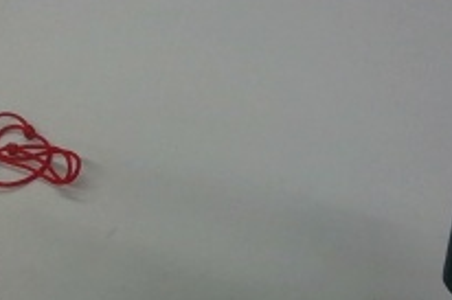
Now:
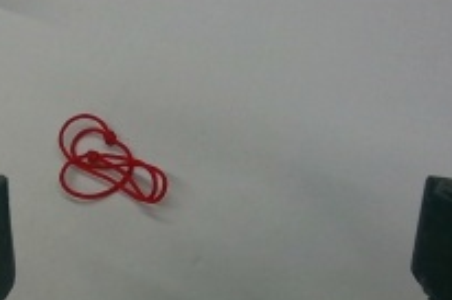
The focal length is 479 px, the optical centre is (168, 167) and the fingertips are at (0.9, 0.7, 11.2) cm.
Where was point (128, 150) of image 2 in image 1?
[46, 140]
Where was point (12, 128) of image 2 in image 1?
out of view
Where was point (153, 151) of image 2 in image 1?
[69, 139]
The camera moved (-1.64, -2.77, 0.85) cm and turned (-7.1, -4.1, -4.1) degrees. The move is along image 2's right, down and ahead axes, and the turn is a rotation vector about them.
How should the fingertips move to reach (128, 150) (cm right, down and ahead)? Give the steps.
Match in image 1: (46, 140)
Lens distortion: small
Corrected for the turn = (46, 140) rotated by (7.1, 4.1, 4.1) degrees = (85, 73)
Shift in y = 73 - 150 = -77 px
Pixels from centre = 73 - 167 = -94 px
Depth = (focal length · move down - pixels from centre · move ahead) / shift = (479 · (-2.77) - (-94) · 0.85) / (-77) = (-1326.83 - (-79.9)) / (-77) = -1246.93 / (-77) = 16.2 cm
Right of the camera = (x - centre x) · depth / focal length = (128 - 168) · 16.2 / 479 = -1.4 cm
Down from the camera = (y - centre y) · depth / focal length = (150 - 167) · 16.2 / 479 = -0.6 cm
From the fingertips = (right, down, depth) - fingertips = (-1.4, -0.6, 16.2) - (0.9, 0.7, 11.2) = (-2.3, -1.3, 5.0) cm
Would the fingertips close on that exact spot? no
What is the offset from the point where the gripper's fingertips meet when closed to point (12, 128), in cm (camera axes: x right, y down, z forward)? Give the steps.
Match in image 1: out of view, so can't triangulate
Depth by eye ≈ 17.4 cm
Right of the camera = (x - centre x) · depth / focal length = (12 - 168) · 17.4 / 479 = -5.7 cm
Down from the camera = (y - centre y) · depth / focal length = (128 - 167) · 17.4 / 479 = -1.4 cm
From the fingertips = (right, down, depth) - fingertips = (-5.7, -1.4, 17.4) - (0.9, 0.7, 11.2) = (-6.6, -2.1, 6.2) cm
Would the fingertips close on that exact spot? no
